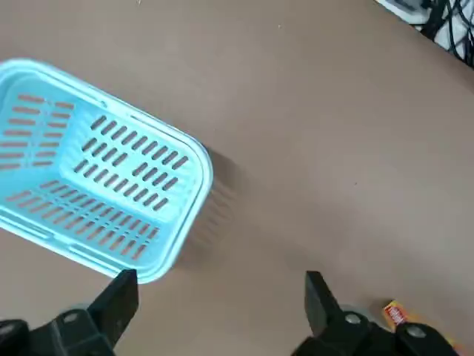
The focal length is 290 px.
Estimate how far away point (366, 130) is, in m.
0.56
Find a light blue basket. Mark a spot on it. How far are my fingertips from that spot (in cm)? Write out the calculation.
Where the fingertips would meet: at (223, 275), depth: about 15.6 cm
Light blue basket: at (106, 185), depth: about 57.7 cm
Ahead = object depth - fingertip depth = 57.7 - 15.6 = 42.1 cm
Right of the fingertips: about -25.8 cm
Down from the fingertips: about -4.3 cm
Distance = sqrt(ahead^2 + right^2 + down^2) = sqrt(42.1^2 + (-25.8)^2 + (-4.3)^2) = 49.6 cm
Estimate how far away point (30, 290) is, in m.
0.62
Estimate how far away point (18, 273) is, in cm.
61.0
